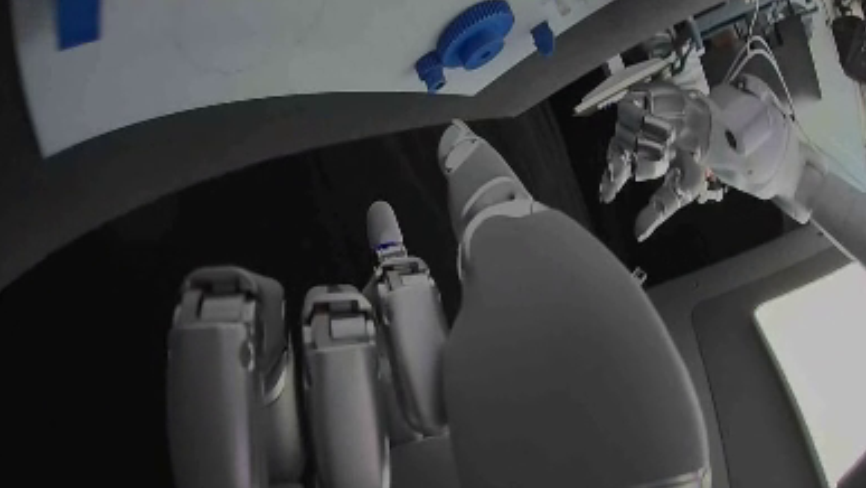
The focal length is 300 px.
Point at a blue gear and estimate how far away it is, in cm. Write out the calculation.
Location: (477, 34)
Endpoints: (445, 67), (507, 5)
Size in pixels = √((507 − 445)² + (67 − 5)²) = 88 px
Actual size ≈ 5.7 cm
Distance = focal length × actual size ÷ size in pixels = 300 × 5.7 ÷ 88 = 19.4 cm
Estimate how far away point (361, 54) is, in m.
0.160
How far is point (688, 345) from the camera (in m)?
1.949
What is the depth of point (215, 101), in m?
0.109
